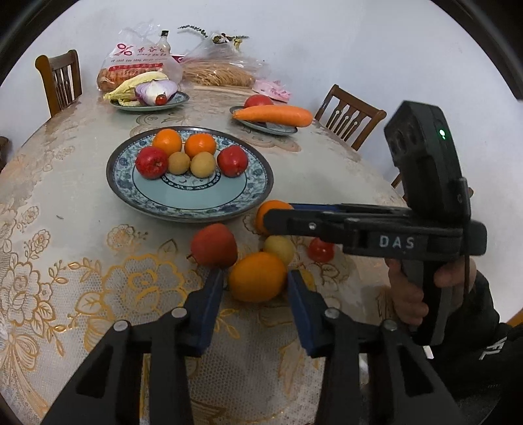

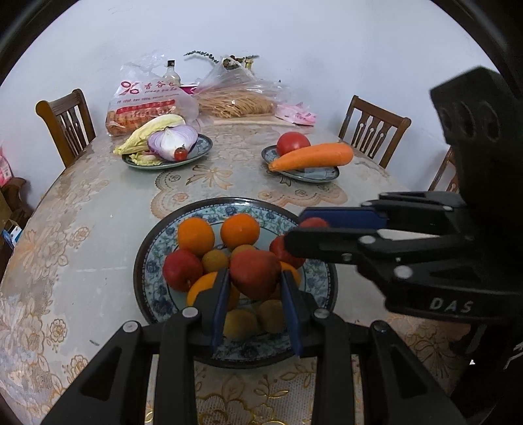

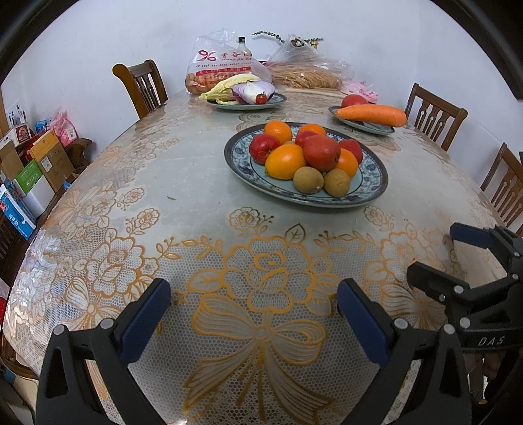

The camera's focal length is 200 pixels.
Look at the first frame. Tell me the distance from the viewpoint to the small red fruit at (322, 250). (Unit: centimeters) Approximately 16.0 centimeters.
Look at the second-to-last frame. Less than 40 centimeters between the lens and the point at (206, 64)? No.
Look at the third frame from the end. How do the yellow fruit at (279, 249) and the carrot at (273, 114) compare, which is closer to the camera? The yellow fruit.
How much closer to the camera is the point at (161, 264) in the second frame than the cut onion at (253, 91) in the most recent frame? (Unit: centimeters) 16.1 centimeters.
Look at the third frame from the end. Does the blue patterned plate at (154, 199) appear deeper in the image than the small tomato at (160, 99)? No.
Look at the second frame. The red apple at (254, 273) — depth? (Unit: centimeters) Approximately 10.6 centimeters.
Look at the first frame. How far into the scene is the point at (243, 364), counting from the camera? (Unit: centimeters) Approximately 9.9 centimeters.
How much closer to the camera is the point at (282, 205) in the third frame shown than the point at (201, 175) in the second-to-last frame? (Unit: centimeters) 13.1 centimeters.
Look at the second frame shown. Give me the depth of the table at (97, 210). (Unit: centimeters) Approximately 21.3 centimeters.
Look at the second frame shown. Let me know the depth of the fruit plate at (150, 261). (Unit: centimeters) Approximately 15.6 centimeters.
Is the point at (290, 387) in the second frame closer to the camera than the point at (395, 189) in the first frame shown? Yes.
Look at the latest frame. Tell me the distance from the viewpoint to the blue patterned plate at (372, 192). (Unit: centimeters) Approximately 15.4 centimeters.
